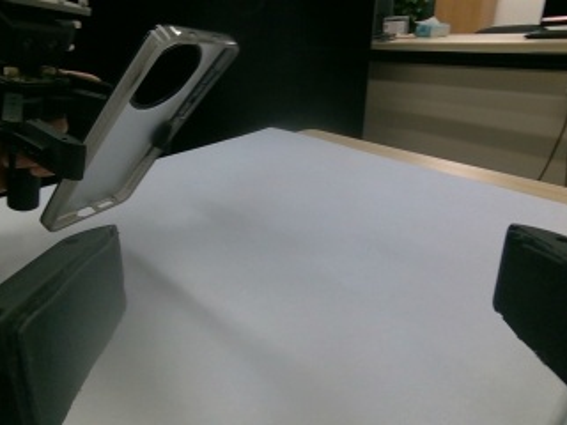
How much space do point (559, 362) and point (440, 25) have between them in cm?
208.1

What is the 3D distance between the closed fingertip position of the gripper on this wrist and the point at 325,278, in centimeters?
20.4

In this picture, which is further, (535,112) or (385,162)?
(535,112)

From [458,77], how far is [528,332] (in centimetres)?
162.7

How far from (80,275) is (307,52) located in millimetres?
1611

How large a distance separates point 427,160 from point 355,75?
921 millimetres

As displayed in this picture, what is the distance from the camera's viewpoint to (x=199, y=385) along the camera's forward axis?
224 millimetres

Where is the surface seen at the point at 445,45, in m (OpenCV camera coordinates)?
(0.564, -0.583, 1.346)

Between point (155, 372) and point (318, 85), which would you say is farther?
point (318, 85)

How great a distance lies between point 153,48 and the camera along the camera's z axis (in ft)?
0.586

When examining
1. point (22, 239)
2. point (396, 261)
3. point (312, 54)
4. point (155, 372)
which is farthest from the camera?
point (312, 54)

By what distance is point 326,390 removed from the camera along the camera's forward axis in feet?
0.712

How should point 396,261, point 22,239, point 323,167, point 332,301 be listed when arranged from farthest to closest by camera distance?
point 323,167 → point 22,239 → point 396,261 → point 332,301

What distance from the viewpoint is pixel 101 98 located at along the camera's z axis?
286 mm

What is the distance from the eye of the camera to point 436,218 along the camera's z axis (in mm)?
389

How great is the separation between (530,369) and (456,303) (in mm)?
62

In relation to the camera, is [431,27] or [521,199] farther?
[431,27]

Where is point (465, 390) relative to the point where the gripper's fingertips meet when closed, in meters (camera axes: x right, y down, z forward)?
(0.094, 0.092, 0.100)

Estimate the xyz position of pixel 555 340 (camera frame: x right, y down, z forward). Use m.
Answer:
(0.055, 0.026, 0.079)

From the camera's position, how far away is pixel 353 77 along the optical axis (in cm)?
142.2

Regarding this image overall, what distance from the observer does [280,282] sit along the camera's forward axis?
12.13 inches

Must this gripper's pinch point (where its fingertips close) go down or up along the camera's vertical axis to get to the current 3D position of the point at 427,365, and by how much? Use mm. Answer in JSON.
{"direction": "down", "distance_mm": 84}

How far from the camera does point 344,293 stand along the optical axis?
0.961ft

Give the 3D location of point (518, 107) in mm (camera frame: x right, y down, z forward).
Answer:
(833, -374, 1377)

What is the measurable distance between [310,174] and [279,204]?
0.314 ft

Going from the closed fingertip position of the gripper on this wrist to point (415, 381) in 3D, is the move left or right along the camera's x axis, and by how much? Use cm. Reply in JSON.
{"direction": "right", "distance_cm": 6.9}

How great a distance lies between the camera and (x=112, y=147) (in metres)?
0.230
